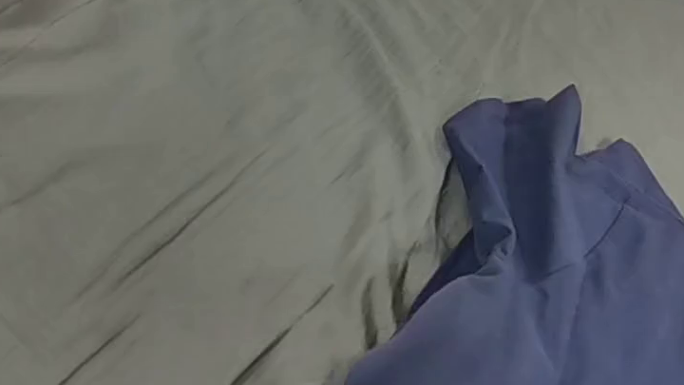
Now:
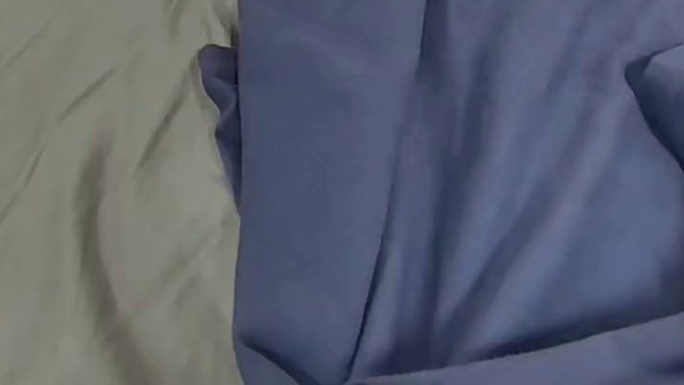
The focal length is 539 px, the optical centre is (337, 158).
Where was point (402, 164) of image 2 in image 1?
out of view
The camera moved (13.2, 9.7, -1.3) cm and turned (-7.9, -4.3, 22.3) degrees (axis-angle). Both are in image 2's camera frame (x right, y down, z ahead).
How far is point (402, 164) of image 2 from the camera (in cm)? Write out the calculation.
Same point in image 1: out of view, so can't triangulate
Depth by eye ~ 21.6 cm
